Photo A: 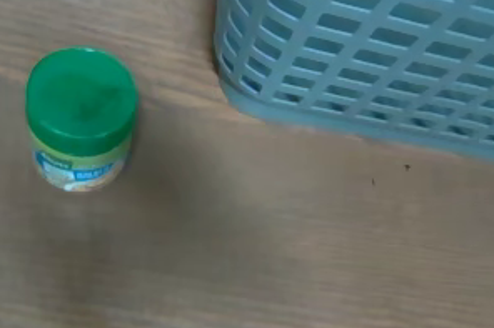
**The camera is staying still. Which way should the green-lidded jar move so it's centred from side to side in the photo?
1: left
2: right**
2

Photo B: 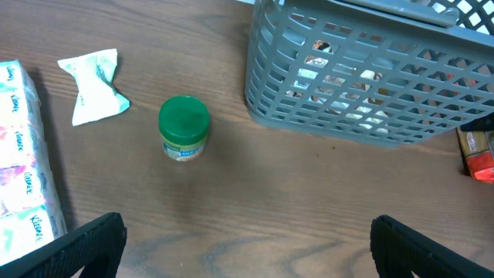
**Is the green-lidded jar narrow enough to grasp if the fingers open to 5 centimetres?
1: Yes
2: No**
2

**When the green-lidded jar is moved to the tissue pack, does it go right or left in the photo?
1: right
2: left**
2

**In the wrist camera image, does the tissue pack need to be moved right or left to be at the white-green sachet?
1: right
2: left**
1

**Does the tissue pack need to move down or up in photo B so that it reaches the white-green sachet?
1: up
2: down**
1

